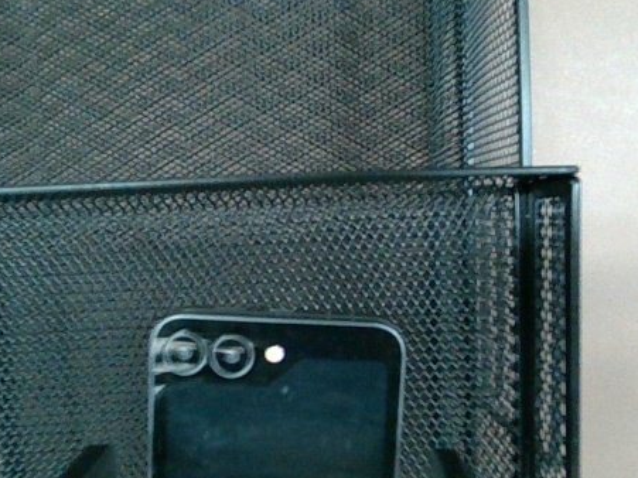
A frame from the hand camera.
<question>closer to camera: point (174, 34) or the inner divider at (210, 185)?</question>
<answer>inner divider at (210, 185)</answer>
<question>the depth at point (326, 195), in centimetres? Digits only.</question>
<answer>16.4</answer>
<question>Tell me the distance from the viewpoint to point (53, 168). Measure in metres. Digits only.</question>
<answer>0.283</answer>
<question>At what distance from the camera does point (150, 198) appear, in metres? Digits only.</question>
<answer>0.156</answer>
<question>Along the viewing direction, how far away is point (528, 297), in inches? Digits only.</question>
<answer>6.4</answer>
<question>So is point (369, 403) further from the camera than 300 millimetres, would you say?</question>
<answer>no</answer>
